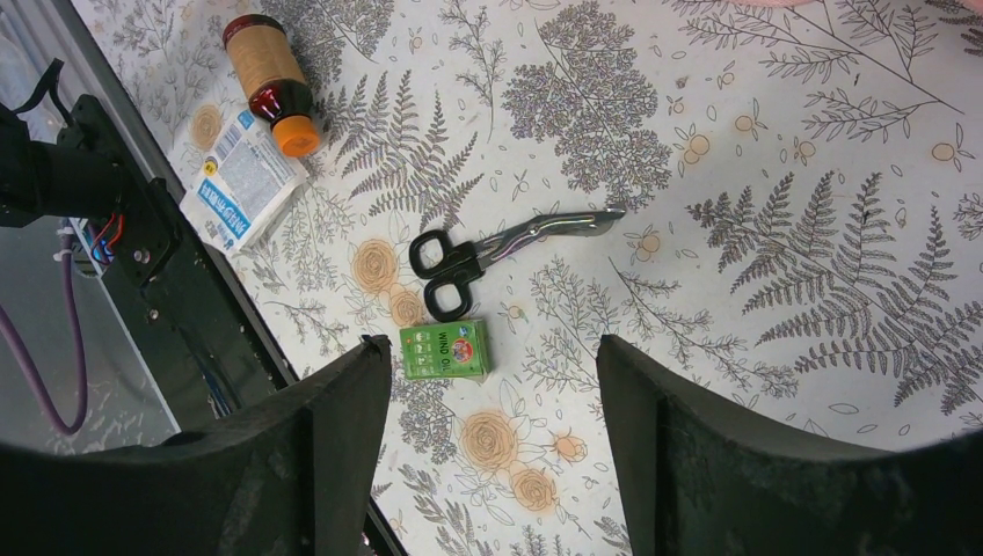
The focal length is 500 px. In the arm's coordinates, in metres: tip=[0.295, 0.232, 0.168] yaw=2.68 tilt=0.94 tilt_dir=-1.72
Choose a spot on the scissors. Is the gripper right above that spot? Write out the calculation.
Scissors: at (468, 257)
Going straight down, the gripper lands at: (606, 314)
Offset right in the image ≈ -0.088 m
Offset up in the image ≈ 0.036 m
Image right, in the arm's axes = (cos(yaw), sin(yaw)) = (cos(2.68), sin(2.68)) = (-0.895, 0.445)
Image up, in the arm's axes = (-sin(yaw), cos(yaw)) = (-0.445, -0.895)
Move = offset right × image right + offset up × image up = -0.088 × (-0.895, 0.445) + 0.036 × (-0.445, -0.895) = (0.063, -0.071) m
Target = tip + move = (0.295, 0.232) + (0.063, -0.071) = (0.358, 0.161) m
Length of the move = √(0.063² + (-0.071)²) = 0.095 m
Lined up (within 0.02 m)? 0.095 ≥ 0.02, so no
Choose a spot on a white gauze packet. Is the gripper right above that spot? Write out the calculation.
White gauze packet: at (247, 180)
Going straight down, the gripper lands at: (606, 314)
Offset right in the image ≈ -0.272 m
Offset up in the image ≈ 0.103 m
Image right, in the arm's axes = (cos(yaw), sin(yaw)) = (cos(2.68), sin(2.68)) = (-0.895, 0.445)
Image up, in the arm's axes = (-sin(yaw), cos(yaw)) = (-0.445, -0.895)
Move = offset right × image right + offset up × image up = -0.272 × (-0.895, 0.445) + 0.103 × (-0.445, -0.895) = (0.198, -0.213) m
Target = tip + move = (0.295, 0.232) + (0.198, -0.213) = (0.493, 0.019) m
Length of the move = √(0.198² + (-0.213)²) = 0.291 m
Lined up (within 0.02 m)? 0.291 ≥ 0.02, so no
